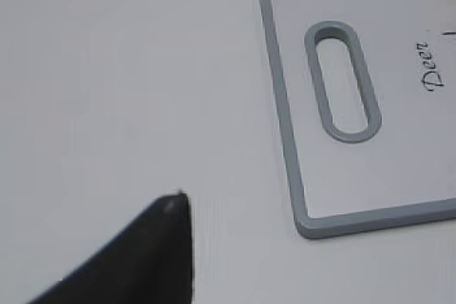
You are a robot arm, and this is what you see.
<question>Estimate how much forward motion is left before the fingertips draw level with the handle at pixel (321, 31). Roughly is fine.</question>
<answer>Approx. 14 in</answer>
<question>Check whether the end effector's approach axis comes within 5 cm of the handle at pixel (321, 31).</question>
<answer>No</answer>
